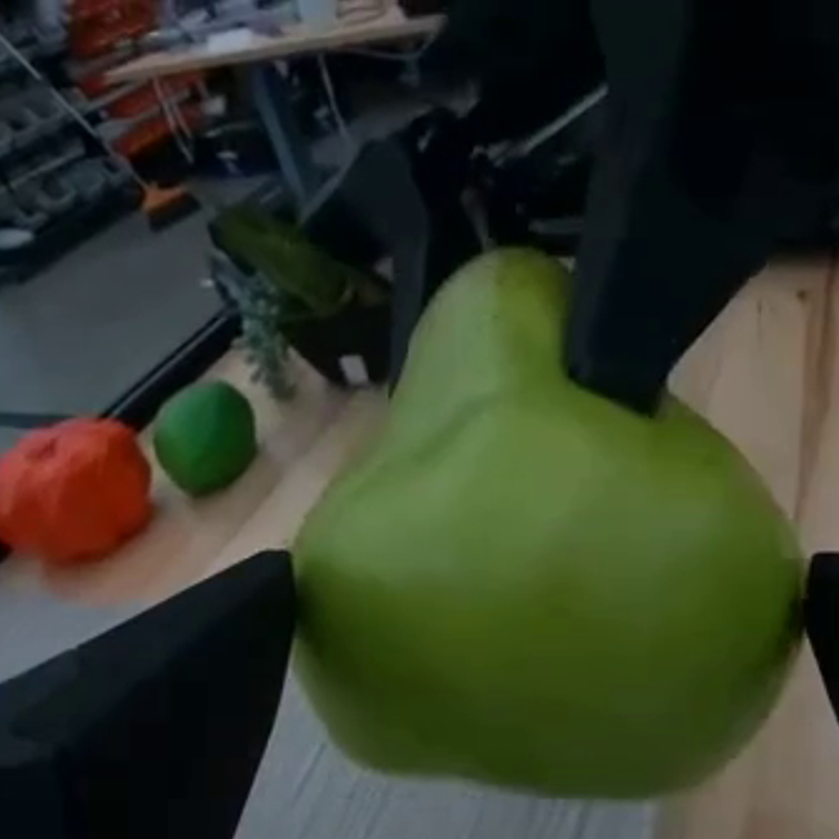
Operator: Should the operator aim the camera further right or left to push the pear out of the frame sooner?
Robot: left
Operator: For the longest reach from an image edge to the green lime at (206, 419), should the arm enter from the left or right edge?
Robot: right
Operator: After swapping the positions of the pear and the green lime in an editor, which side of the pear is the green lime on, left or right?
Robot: right
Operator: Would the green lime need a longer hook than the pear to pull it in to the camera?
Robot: yes
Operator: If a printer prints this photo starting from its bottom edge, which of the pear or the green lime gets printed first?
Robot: the pear
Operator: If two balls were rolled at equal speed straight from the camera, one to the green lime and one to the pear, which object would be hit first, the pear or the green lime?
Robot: the pear
